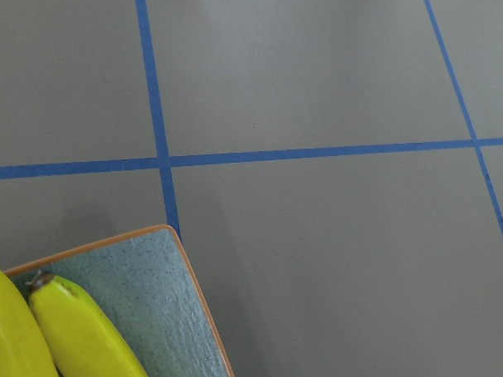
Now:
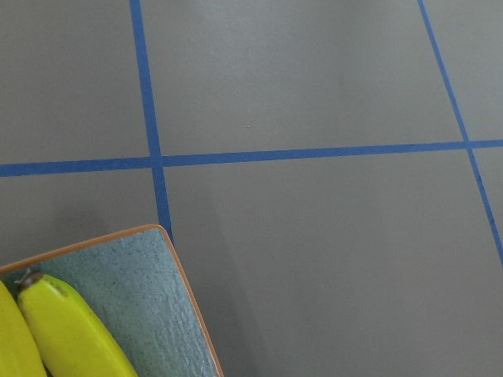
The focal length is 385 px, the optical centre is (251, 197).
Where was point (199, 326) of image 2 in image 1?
[209, 327]
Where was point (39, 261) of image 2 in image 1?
[50, 263]
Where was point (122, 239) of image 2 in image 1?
[132, 240]
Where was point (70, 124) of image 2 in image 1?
[78, 125]
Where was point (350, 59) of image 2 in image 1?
[357, 57]
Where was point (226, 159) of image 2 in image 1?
[233, 159]
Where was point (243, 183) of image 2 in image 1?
[251, 183]
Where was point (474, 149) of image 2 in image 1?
[482, 147]
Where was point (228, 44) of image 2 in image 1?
[234, 43]
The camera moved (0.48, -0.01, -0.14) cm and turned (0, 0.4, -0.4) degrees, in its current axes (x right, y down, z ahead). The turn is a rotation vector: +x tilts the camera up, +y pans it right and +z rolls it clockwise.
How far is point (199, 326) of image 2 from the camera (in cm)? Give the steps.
In image 1: (209, 327)
Lens distortion: small
Corrected for the turn = (209, 327) rotated by (0, -0.4, 0.4) degrees = (205, 327)
Shift in x = 205 - 199 = 6 px, too small to triangulate
Estimated depth ≈ 27.0 cm
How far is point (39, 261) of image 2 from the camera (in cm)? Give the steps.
In image 1: (50, 263)
Lens distortion: small
Corrected for the turn = (50, 263) rotated by (0, -0.4, 0.4) degrees = (46, 262)
Shift in x = 46 - 39 = 7 px, too small to triangulate
Estimated depth ≈ 24.5 cm
